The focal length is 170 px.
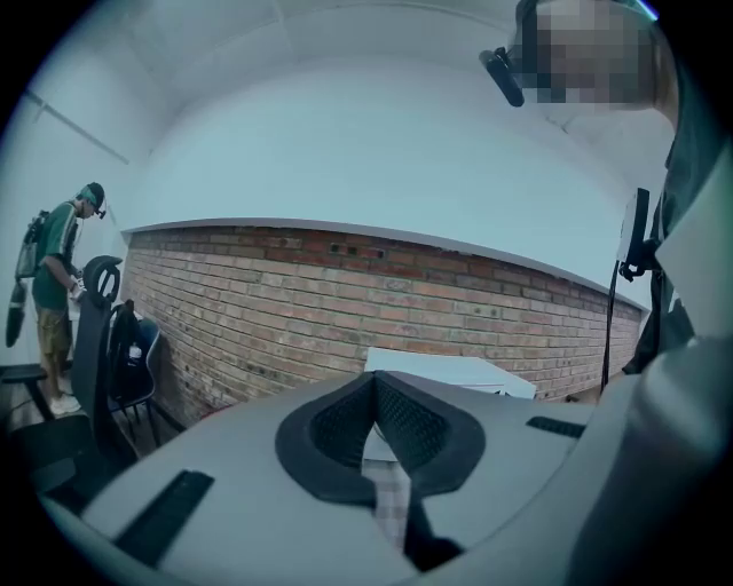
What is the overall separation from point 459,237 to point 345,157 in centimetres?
56.3

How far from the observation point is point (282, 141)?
63.9cm

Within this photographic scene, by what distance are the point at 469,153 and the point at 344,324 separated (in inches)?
37.76

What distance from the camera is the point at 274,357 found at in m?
0.68

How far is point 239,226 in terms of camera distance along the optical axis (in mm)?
752

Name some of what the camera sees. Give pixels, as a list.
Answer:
- microwave [454,371]
- person [63,299]

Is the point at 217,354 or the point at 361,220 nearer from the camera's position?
the point at 361,220

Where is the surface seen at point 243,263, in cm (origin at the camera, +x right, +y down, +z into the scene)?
(-61.0, -12.8, 73.3)

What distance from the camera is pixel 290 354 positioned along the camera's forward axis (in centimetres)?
68.0

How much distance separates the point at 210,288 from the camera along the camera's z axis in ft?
2.39

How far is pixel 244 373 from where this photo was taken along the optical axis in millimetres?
675

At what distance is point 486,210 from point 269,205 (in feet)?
2.86

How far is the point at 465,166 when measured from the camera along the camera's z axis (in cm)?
60.4

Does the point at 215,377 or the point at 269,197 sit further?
the point at 215,377

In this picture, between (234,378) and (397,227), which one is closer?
(397,227)

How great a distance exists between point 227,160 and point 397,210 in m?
0.96

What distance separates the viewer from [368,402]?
96 mm

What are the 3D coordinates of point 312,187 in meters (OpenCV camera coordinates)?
(-0.222, -0.405, 0.603)
